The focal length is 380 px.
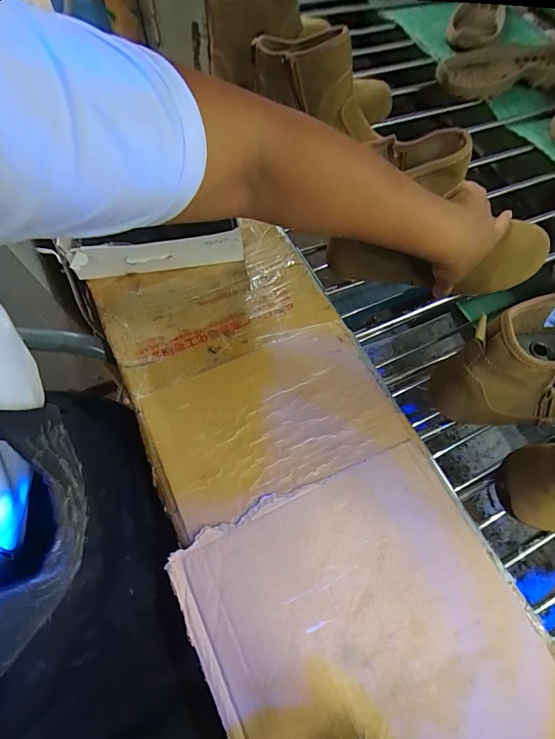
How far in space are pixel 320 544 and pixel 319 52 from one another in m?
0.528

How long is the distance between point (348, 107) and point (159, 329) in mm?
359

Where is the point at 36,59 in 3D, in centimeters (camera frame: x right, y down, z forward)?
(-10.0, -12.8, 17.1)

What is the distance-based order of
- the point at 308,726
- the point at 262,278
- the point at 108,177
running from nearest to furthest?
the point at 108,177, the point at 308,726, the point at 262,278

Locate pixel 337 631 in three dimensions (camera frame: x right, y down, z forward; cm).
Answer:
(4.7, 20.7, 29.0)

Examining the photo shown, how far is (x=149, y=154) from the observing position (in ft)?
0.729

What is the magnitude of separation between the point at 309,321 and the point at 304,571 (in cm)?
25.2

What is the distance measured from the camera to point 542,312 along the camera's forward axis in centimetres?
33.0

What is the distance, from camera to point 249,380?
1.276 ft

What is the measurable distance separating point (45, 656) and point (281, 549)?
0.684ft

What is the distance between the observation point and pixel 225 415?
1.213 feet

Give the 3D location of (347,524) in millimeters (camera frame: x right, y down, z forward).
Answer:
(62, 137, 327)

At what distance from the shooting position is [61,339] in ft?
1.446

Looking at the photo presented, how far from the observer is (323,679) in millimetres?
273

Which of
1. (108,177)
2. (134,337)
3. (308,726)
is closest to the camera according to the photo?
(108,177)

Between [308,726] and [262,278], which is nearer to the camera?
[308,726]

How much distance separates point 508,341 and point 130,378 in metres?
0.345

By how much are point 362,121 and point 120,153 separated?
43.8cm

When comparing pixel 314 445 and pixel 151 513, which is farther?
pixel 151 513

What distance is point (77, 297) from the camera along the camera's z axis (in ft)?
2.103

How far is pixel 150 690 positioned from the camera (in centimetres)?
39.7

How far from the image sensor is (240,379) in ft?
1.279

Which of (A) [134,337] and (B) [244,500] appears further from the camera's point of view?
(A) [134,337]
